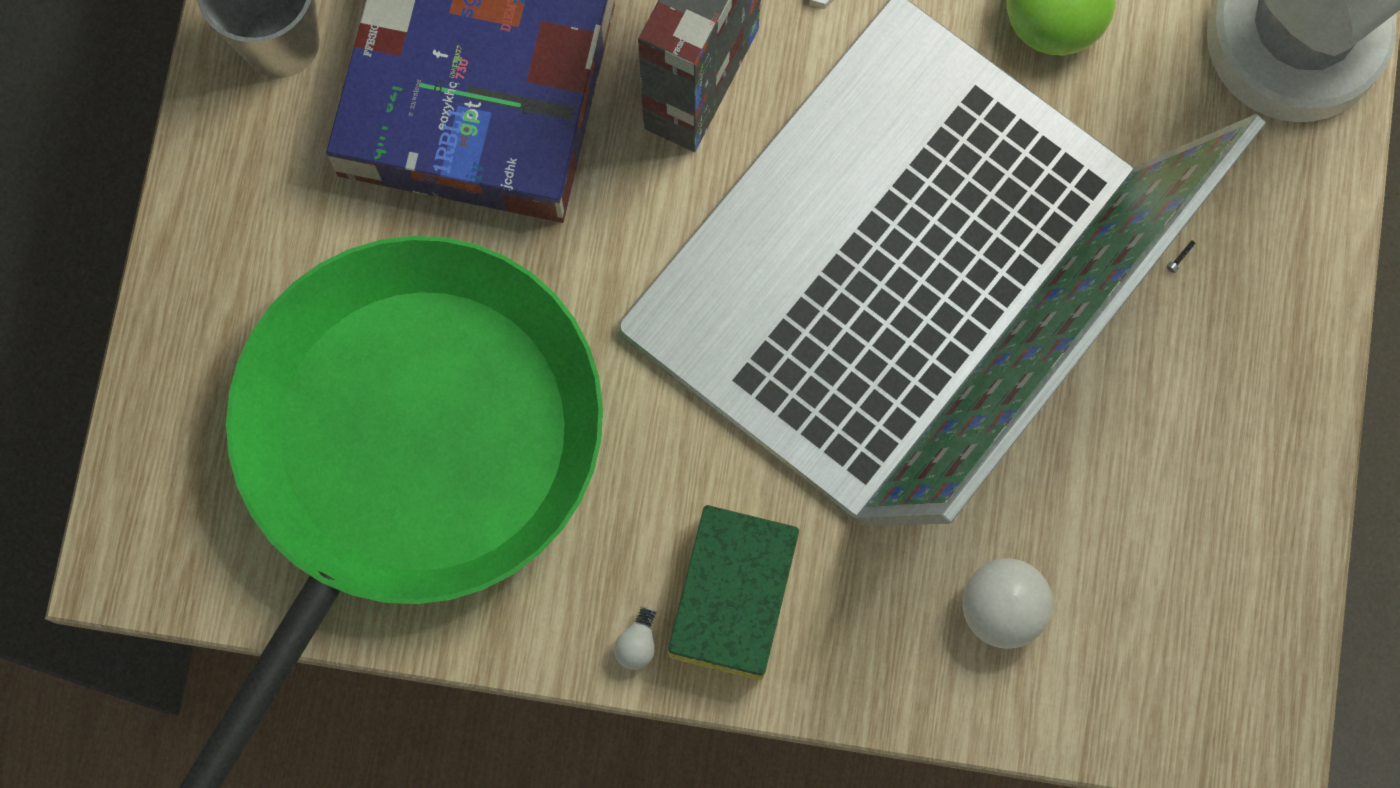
I want to know how far the box at (691, 63) is from the camera. Tell me briefly.
Maybe 1.33 m.
I'd like to know the distance between the pan at (403, 438) and the bolt at (1181, 256). Tell me briefly.
It comes to 0.53 m.
What is the distance between the camera and the point at (145, 622)? Tell me briefly.
Roughly 1.42 m from the viewpoint.
Camera-to-bolt at (1181, 256) range? Tell me briefly.
Looks like 1.47 m.
Depth reading at the pan at (403, 438)? Tell me briefly.
1.45 m, roughly.
Say which is more distant from the camera: the point at (446, 387) or the point at (112, 647). Tell me briefly.
I'd go with the point at (112, 647).
Along the viewing direction, how far away is the laptop at (913, 270)? Tell me briefly.
Maybe 1.46 m.
